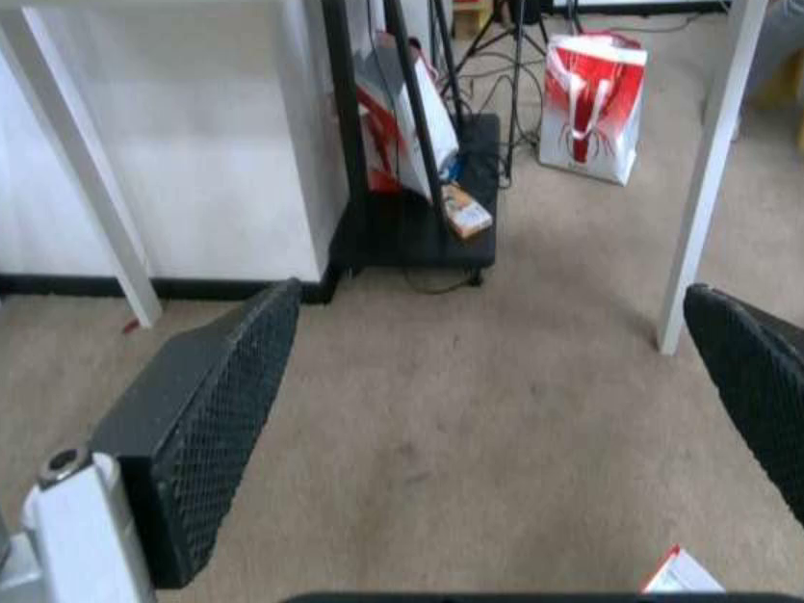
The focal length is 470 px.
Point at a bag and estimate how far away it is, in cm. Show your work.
Position in the image: (594, 70)
Edges: (544, 101), (641, 111)
Span in pixels = sqrt((641 - 544)**2 + (111 - 101)**2) = 98 px
Actual span ~ 28.5 cm
Depth = focal length * actual span / span in pixels = 470 * 28.5 / 98 = 136.7 cm
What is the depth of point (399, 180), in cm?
126.9
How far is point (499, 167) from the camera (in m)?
1.372
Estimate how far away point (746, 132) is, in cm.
164.6
